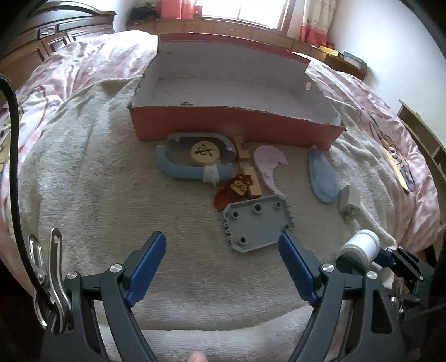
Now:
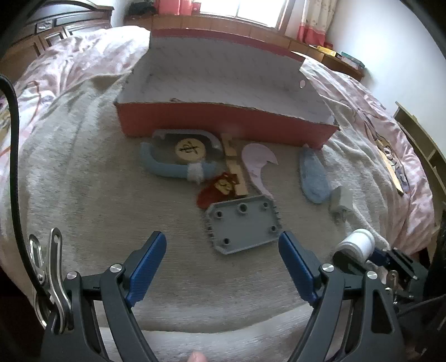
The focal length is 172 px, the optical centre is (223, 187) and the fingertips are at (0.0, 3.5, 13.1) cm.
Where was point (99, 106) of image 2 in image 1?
[110, 110]
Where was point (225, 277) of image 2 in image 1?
[242, 275]
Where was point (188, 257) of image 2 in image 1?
[206, 256]
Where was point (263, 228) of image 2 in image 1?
[277, 226]
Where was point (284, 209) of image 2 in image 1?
[296, 208]
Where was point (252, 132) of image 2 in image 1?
[263, 134]
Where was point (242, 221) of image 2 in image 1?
[257, 220]
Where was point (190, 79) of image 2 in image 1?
[200, 83]
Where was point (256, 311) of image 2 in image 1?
[272, 307]
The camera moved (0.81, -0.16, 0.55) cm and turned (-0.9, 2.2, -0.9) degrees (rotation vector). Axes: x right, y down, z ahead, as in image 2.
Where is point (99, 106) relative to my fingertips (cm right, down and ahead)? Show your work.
In image 1: (110, 110)
Lens distortion: too large to triangulate
Estimated depth: about 18.5 cm
Right of the camera: about -18.4 cm
Down from the camera: about -12.1 cm
Offset = (right, down, depth) - fingertips = (-18.4, -12.1, 18.5) - (0.0, 3.5, 13.1) = (-18.4, -15.6, 5.4) cm
Between the fingers? no
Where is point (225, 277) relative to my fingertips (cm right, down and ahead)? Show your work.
In image 1: (242, 275)
Lens distortion: too large to triangulate
Estimated depth: about 12.6 cm
Right of the camera: about 0.2 cm
Down from the camera: about 7.3 cm
Offset = (right, down, depth) - fingertips = (0.2, 7.3, 12.6) - (0.0, 3.5, 13.1) = (0.2, 3.8, -0.5) cm
Between the fingers? no
